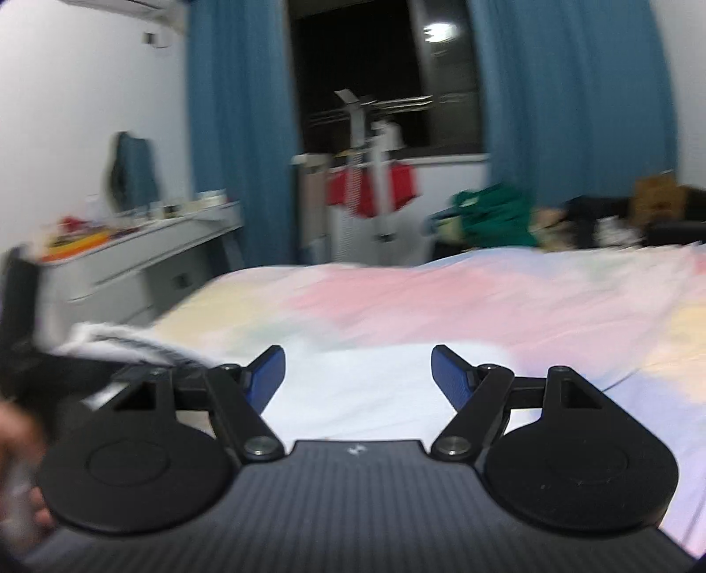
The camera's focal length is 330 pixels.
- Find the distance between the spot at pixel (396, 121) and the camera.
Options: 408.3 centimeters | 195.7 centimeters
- 195.7 centimeters
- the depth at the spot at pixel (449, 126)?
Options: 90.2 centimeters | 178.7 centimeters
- 178.7 centimeters
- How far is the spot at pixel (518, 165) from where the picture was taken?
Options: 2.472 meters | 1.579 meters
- 1.579 meters
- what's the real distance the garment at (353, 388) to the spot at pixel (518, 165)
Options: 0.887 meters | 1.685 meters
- 1.685 meters
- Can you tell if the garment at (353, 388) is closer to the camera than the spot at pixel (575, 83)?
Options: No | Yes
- Yes
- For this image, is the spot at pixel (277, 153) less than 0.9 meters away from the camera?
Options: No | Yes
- No
